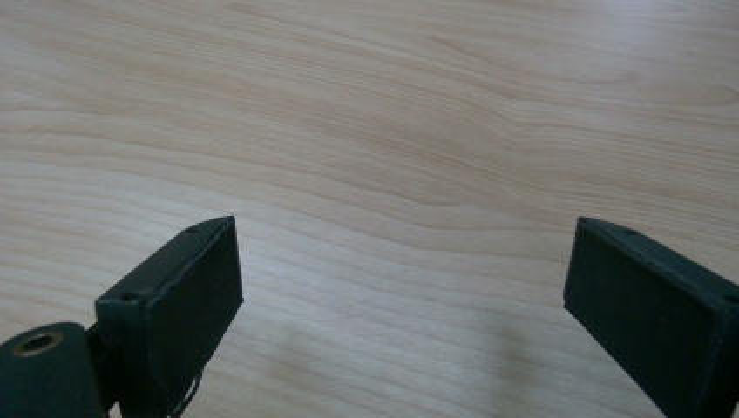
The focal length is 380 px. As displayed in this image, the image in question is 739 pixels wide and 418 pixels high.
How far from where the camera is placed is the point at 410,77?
182mm

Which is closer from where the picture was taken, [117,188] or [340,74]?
[117,188]

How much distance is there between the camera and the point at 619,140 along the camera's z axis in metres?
0.16

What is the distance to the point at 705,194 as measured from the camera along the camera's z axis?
144 millimetres

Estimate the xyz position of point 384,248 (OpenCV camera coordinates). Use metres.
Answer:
(0.006, 0.014, 0.138)

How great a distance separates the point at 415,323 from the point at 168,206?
10.5cm

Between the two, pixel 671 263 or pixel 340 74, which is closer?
pixel 671 263

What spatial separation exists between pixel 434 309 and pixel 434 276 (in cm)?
1.2

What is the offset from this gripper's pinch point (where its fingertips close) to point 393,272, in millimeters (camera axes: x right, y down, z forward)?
(0, 16, 20)

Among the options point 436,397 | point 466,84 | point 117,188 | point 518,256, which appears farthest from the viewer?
point 466,84

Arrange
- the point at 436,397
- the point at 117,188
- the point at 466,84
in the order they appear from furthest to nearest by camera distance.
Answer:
the point at 466,84 > the point at 117,188 > the point at 436,397

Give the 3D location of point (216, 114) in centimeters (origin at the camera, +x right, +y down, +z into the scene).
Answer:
(-7.0, -4.4, 17.4)

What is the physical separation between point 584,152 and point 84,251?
0.658 ft

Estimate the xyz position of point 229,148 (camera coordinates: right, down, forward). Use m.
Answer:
(-0.060, -0.026, 0.163)

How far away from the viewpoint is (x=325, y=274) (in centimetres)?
13.3

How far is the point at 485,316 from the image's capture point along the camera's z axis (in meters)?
0.12

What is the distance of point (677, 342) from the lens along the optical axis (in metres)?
0.07

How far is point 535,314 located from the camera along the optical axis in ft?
0.41

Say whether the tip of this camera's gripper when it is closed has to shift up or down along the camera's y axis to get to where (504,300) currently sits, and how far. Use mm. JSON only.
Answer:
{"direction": "down", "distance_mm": 24}

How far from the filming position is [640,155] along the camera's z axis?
6.08 inches

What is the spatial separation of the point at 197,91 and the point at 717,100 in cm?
23.9

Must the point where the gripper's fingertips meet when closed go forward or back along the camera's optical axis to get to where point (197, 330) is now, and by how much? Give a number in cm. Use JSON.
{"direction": "back", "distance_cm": 4.0}

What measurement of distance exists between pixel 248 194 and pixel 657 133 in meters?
0.17

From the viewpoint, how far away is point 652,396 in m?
0.07

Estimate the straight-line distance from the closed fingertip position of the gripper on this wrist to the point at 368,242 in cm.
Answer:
2.8

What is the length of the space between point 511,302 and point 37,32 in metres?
0.28

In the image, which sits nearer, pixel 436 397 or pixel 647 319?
pixel 647 319
